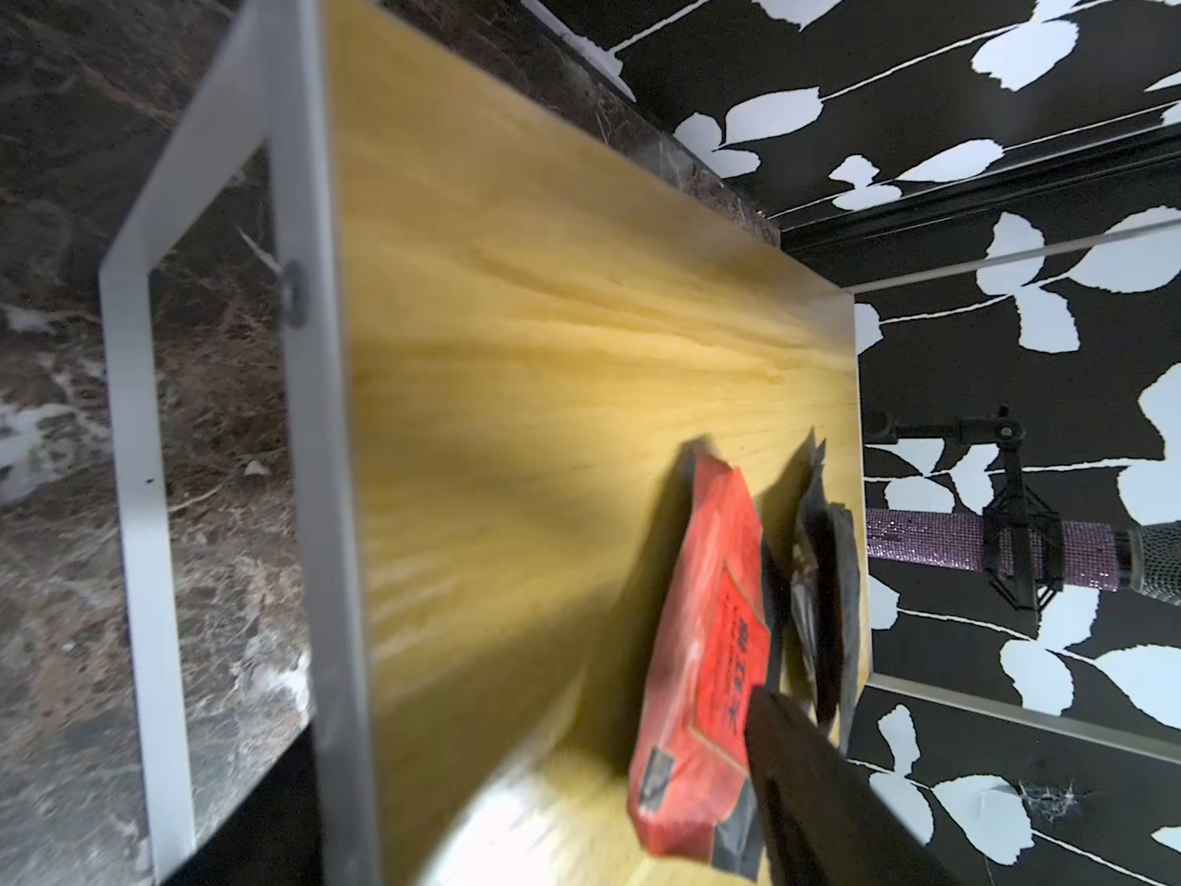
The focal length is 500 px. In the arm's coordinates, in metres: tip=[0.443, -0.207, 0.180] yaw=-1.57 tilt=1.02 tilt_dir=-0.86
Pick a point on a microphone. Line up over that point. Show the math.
Microphone: at (1172, 568)
Going straight down, the gripper lands at: (583, 714)
Gap right in the picture: about 0.394 m
Gap up in the picture: about -0.006 m (measured parallel to the ground, though from here the point appears above the landing spot)
Picture right, in the arm's axes = (cos(yaw), sin(yaw)) = (cos(-1.57), sin(-1.57)) = (0.001, -1.000)
Picture up, in the arm's axes = (-sin(yaw), cos(yaw)) = (1.000, 0.001)
Move = gap right * picture right + gap up * picture up = 0.394 * (0.001, -1.000) + (-0.006) * (1.000, 0.001) = (-0.006, -0.394) m
Goal = tip + move = (0.443, -0.207) + (-0.006, -0.394) = (0.437, -0.601) m
Length of the move = sqrt((-0.006)^2 + (-0.394)^2) = 0.394 m
Lined up before moving (within 0.02 m)? 0.394 >= 0.02, so no
